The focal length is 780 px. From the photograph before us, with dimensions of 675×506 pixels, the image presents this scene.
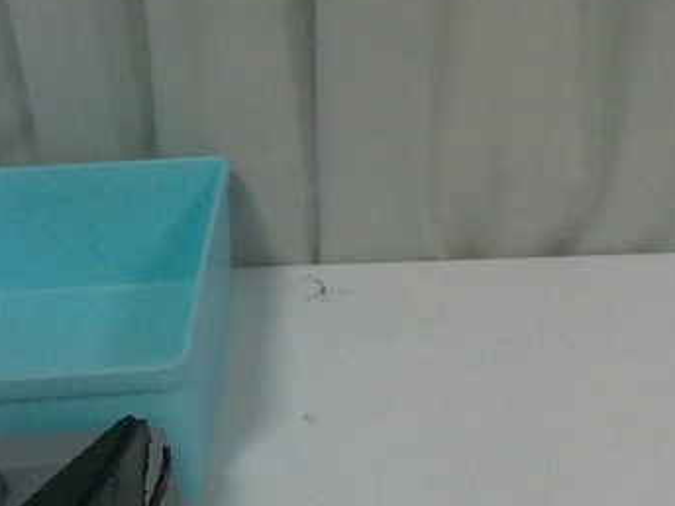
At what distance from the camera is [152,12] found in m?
0.500

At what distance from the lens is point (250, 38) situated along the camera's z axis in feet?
1.702

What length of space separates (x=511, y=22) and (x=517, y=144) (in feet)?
0.305

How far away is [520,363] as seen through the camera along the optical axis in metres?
0.514

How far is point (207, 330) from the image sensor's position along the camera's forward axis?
0.439m

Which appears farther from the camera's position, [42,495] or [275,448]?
[275,448]

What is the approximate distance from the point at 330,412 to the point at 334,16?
250mm

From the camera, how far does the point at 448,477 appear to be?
1.424 ft

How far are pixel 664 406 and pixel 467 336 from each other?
13.5 centimetres

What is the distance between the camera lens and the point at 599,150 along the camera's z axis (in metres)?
0.572

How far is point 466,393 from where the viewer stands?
492 millimetres

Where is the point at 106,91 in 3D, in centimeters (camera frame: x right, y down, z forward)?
(-15.7, -11.1, 54.0)

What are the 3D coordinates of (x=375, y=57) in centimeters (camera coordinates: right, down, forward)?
(2.6, -12.9, 51.5)

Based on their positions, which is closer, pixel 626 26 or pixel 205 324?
pixel 205 324

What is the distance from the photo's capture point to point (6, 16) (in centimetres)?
52.6

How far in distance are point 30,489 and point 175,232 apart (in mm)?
264

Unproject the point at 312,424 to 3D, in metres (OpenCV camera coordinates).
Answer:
(-0.014, 0.104, 0.474)

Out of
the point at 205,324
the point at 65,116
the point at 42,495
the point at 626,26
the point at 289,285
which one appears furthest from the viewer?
the point at 289,285

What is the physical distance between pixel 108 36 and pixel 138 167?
0.301ft

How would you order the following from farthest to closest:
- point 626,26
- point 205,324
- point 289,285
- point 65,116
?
point 289,285 → point 65,116 → point 626,26 → point 205,324

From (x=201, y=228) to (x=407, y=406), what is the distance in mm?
208

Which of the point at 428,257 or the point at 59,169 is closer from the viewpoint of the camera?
the point at 59,169

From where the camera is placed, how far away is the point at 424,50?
20.17 inches
